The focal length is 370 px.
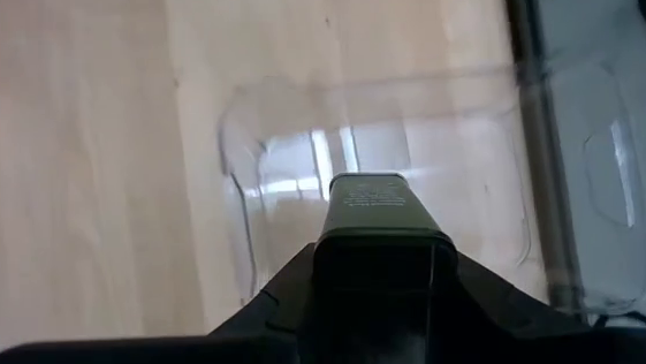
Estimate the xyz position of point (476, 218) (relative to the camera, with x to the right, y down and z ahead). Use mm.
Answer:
(136, 32, 324)

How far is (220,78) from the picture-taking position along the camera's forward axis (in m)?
0.314

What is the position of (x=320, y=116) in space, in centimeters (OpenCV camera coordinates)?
(-0.2, -5.5, 32.0)

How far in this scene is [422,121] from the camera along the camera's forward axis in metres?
0.327

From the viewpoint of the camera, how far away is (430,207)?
320 millimetres

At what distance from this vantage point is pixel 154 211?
0.301 m

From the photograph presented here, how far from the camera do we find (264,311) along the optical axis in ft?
0.213

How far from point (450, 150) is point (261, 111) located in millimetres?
168

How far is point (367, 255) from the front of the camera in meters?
0.077

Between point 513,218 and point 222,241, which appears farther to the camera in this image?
point 513,218

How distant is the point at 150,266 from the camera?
297 mm

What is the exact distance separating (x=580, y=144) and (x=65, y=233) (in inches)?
17.14

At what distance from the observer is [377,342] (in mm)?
79

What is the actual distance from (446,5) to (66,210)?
36.5cm

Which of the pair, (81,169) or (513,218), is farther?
(513,218)

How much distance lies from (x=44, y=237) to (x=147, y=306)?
0.096 m

